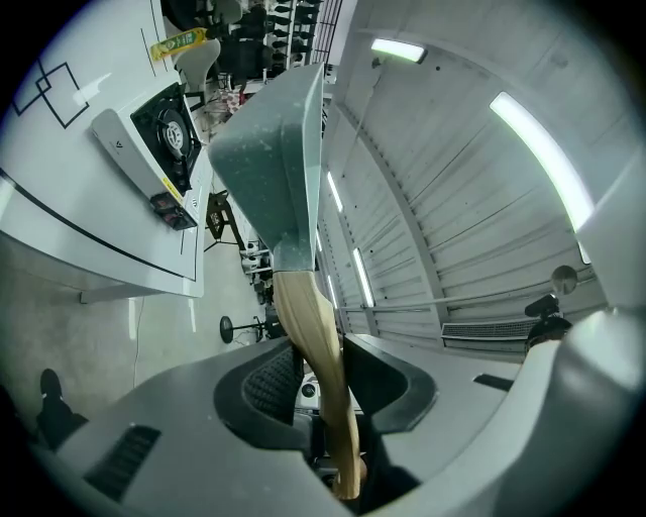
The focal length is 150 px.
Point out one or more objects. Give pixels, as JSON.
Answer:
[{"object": "handle", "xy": [308, 332]}, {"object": "pan", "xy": [266, 151]}, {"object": "stove", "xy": [160, 128]}]

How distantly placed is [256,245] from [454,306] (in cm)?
435.5

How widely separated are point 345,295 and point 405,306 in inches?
104.41

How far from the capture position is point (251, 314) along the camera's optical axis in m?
3.564

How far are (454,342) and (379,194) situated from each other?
8.529ft

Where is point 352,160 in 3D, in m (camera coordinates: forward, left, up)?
(3.097, -0.714, 2.328)

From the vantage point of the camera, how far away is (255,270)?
3.739 m

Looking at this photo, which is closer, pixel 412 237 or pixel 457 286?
pixel 457 286

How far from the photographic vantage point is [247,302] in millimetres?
3468

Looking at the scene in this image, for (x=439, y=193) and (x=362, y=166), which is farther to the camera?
(x=362, y=166)

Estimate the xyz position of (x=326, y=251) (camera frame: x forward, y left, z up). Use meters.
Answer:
(5.196, -0.165, 0.315)

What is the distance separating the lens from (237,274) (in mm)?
3144

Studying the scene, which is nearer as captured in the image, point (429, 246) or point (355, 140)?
point (429, 246)

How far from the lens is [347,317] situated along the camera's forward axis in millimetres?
4897

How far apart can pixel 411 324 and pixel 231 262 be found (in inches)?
142.56

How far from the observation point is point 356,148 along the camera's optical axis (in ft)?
9.250

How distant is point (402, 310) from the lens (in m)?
2.526

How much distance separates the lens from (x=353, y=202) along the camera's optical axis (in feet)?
11.728
